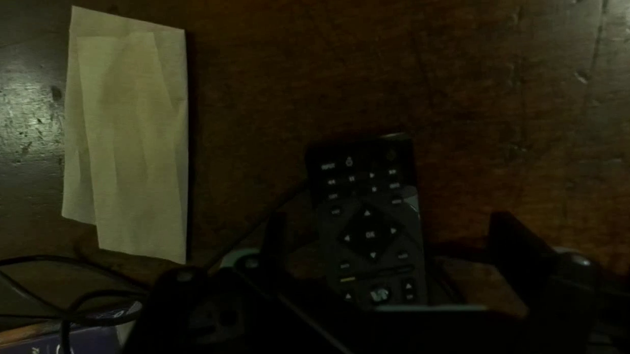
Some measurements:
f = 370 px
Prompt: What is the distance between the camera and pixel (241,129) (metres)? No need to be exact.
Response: 0.26 metres

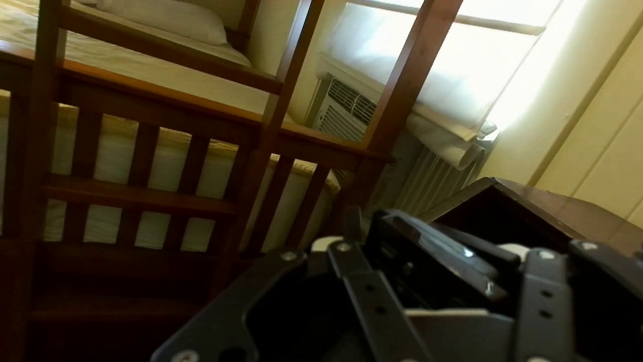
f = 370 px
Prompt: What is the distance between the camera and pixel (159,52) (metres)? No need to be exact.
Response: 0.59 metres

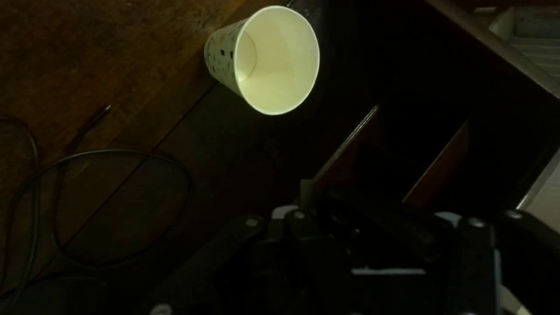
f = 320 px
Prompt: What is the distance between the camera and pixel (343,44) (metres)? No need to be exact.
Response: 0.44 metres

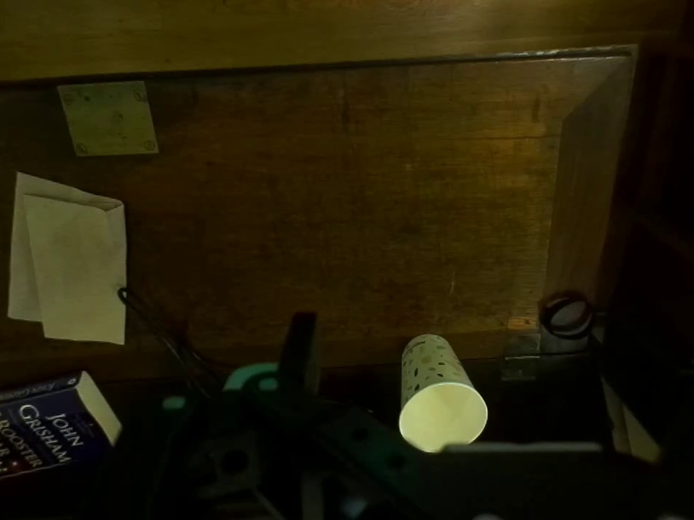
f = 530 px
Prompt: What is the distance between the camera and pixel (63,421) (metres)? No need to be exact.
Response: 0.63 metres

